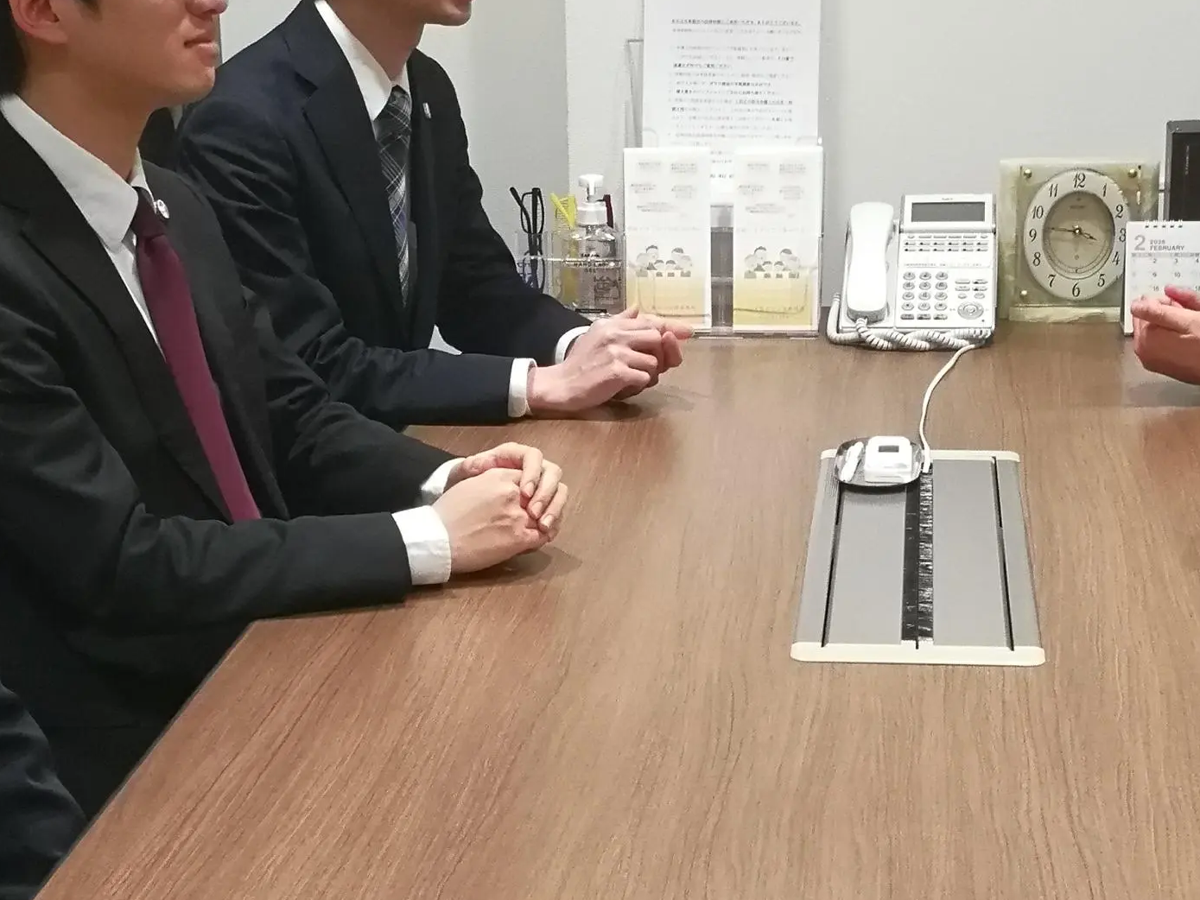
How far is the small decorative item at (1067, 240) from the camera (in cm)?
319.5
